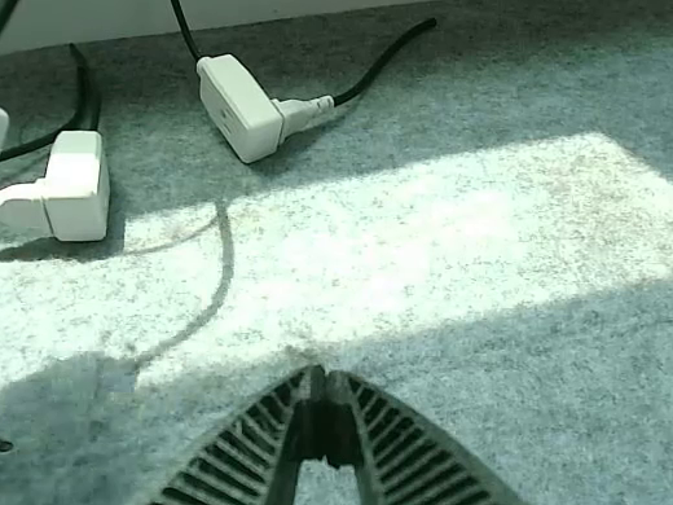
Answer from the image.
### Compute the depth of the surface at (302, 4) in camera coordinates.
around 420 mm

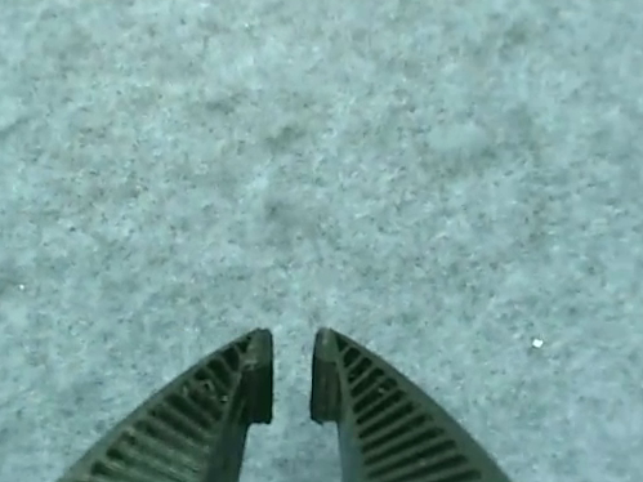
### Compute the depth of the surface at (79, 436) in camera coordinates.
around 139 mm

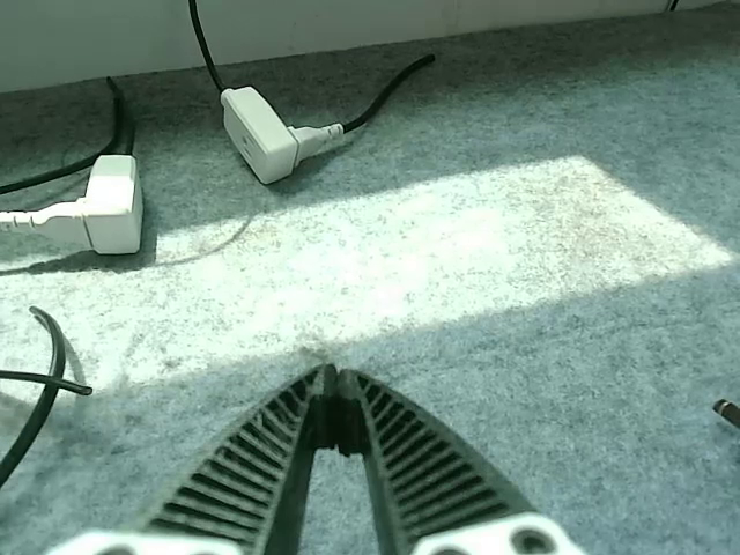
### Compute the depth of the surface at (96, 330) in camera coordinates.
around 234 mm

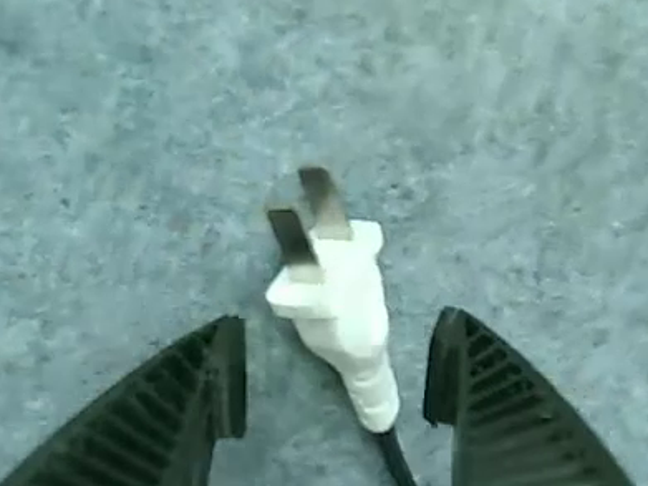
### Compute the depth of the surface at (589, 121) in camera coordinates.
around 156 mm

